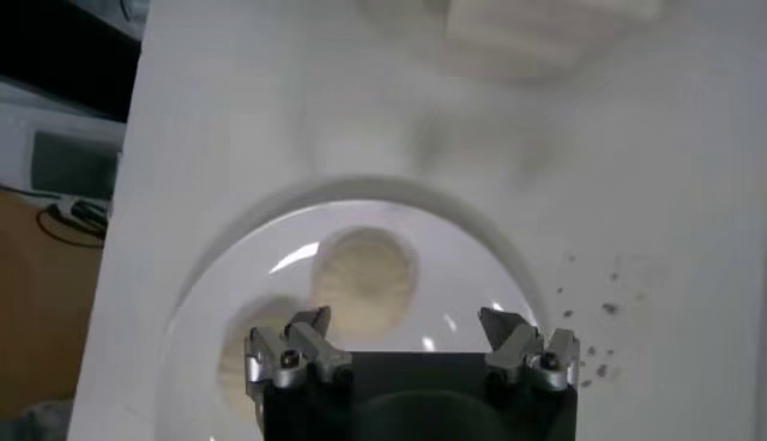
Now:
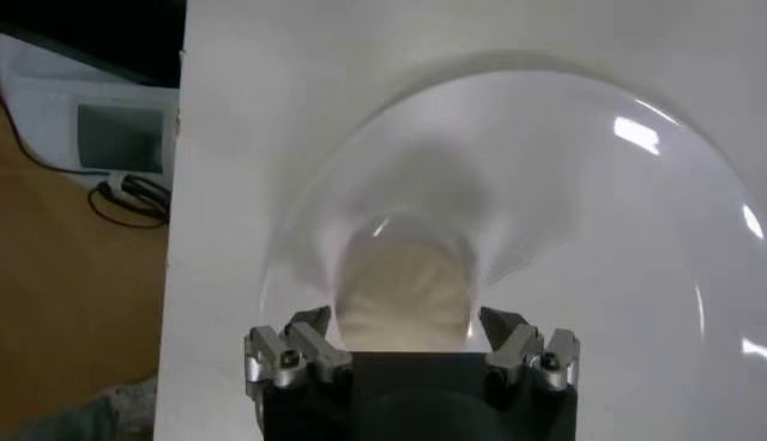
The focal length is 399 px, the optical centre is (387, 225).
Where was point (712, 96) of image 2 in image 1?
[519, 216]
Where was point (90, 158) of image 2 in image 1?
[42, 181]
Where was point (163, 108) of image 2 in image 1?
[119, 141]
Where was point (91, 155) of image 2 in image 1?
[44, 178]
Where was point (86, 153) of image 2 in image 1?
[39, 177]
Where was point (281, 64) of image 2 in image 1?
[196, 169]
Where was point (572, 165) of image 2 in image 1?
[410, 263]
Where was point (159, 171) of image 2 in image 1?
[108, 199]
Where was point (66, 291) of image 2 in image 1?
[2, 304]
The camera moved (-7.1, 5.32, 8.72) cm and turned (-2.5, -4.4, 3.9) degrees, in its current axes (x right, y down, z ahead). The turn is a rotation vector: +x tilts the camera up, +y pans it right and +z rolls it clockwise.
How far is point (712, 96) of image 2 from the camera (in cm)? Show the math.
In image 1: (519, 216)
Lens distortion: small
With the camera's turn undone = (519, 216) rotated by (2.5, 4.4, -3.9) degrees = (553, 188)
Shift in x = 553 - 712 = -159 px
Pixels from centre = 553 - 387 = 166 px
Depth = (focal length * move right - pixels from centre * move ahead) / shift = (399 * (-7.1) - 166 * 8.72) / (-159) = (-2832.9 - 1447.52) / (-159) = -4280.42 / (-159) = 26.9 cm
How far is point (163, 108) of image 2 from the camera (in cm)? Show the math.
In image 1: (119, 141)
Lens distortion: small
With the camera's turn undone = (119, 141) rotated by (2.5, 4.4, -3.9) degrees = (154, 144)
Shift in y = 144 - 108 = 36 px
Pixels from centre = 144 - 225 = -81 px
Depth = (focal length * move down - pixels from centre * move ahead) / shift = (399 * 5.32 - (-81) * 8.72) / 36 = (2122.68 - (-706.32)) / 36 = 2829 / 36 = 78.6 cm
